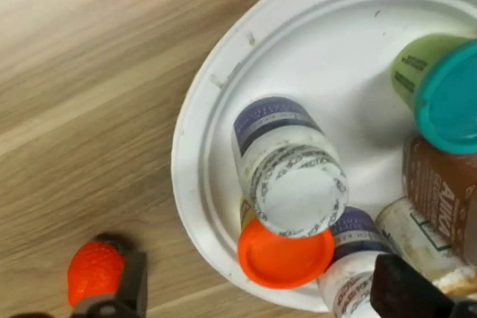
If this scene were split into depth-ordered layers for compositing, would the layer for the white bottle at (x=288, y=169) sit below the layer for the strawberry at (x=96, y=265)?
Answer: no
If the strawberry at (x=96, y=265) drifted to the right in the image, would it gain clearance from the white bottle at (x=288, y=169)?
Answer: no
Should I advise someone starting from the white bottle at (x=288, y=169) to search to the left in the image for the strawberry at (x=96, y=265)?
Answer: yes
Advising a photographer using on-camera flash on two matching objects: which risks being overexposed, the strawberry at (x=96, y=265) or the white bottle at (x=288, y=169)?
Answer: the white bottle
